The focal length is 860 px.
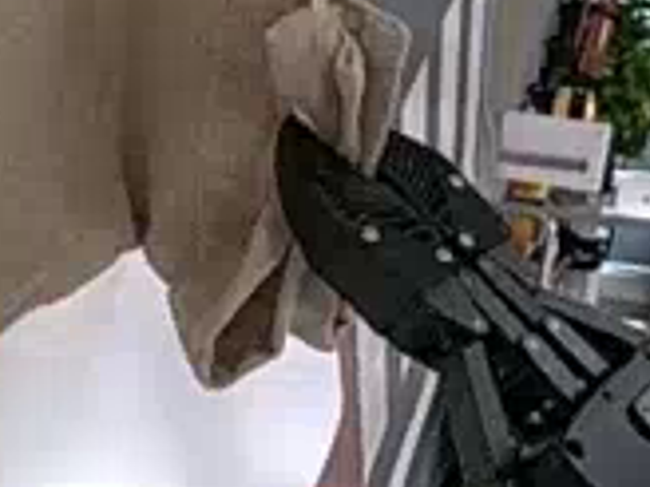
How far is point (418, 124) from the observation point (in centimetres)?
510.9

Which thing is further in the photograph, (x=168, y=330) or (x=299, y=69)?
(x=168, y=330)

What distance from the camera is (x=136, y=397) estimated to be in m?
0.480

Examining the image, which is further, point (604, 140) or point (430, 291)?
point (604, 140)

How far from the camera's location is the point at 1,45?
0.970ft

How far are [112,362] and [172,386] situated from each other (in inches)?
3.25

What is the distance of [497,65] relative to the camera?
7324 millimetres

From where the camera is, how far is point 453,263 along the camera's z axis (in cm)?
29.0

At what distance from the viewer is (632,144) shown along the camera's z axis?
10490 mm

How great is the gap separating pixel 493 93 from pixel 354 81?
7366mm

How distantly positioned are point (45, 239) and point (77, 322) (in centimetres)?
9.2

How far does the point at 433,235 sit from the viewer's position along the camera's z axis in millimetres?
293

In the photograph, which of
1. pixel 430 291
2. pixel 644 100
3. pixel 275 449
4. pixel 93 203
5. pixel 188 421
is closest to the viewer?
pixel 430 291

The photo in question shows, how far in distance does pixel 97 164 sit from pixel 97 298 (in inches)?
4.17

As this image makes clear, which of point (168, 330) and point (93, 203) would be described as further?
point (168, 330)

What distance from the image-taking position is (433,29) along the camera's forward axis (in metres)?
5.099

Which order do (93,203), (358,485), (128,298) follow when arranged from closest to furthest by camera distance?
1. (93,203)
2. (128,298)
3. (358,485)

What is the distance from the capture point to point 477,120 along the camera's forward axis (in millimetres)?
6880

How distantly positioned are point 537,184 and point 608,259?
318.9 centimetres

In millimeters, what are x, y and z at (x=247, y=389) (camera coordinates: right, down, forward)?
(-61, 114, 660)

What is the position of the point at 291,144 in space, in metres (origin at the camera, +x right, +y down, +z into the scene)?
(-0.012, -0.033, 0.298)

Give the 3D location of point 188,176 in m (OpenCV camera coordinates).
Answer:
(-0.053, -0.026, 0.328)

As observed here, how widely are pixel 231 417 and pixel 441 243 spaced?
1.264 feet
